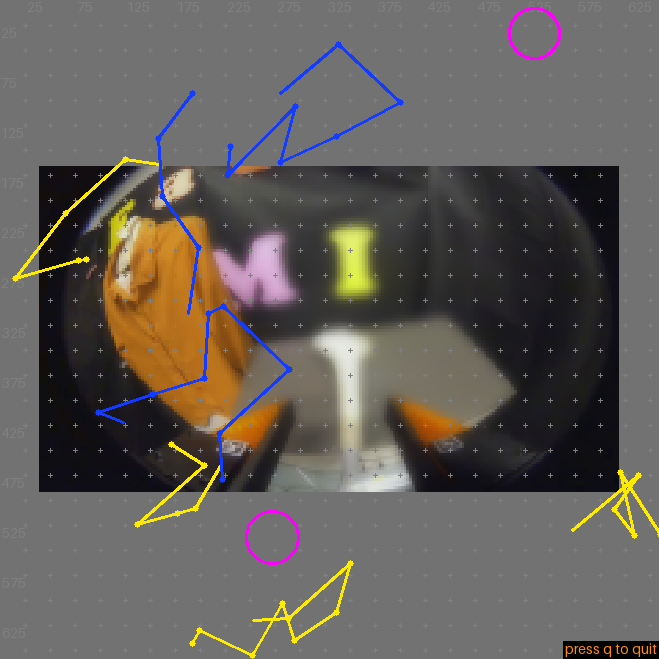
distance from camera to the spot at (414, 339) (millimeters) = 398
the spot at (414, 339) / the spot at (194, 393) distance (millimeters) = 570
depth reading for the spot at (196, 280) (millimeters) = 258
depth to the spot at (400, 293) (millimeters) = 787
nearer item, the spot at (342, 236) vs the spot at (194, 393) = spot at (194, 393)
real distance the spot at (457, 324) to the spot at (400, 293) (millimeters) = 306
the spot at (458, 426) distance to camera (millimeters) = 81
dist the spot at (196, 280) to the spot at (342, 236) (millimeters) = 532
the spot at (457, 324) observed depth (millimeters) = 681
